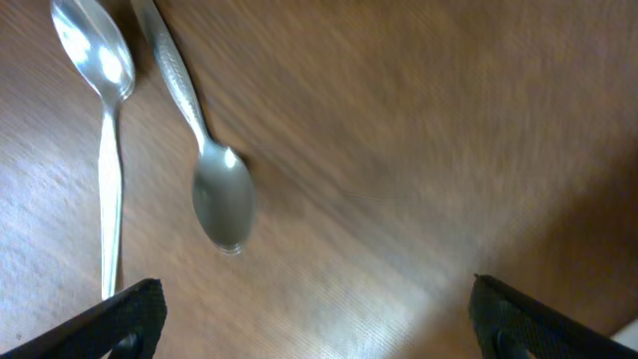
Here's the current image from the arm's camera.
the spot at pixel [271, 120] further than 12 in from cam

no

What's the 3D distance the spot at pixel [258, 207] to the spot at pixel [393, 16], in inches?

~3.8 in

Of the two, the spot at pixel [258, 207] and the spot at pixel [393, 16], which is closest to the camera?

The spot at pixel [393, 16] is nearer the lens.

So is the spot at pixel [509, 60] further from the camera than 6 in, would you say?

no

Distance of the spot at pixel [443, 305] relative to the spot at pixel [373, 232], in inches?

Just about 2.0 in.

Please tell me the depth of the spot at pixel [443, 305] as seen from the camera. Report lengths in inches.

6.1 in.

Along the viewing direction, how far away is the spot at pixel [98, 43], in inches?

Estimated at 4.9 in.

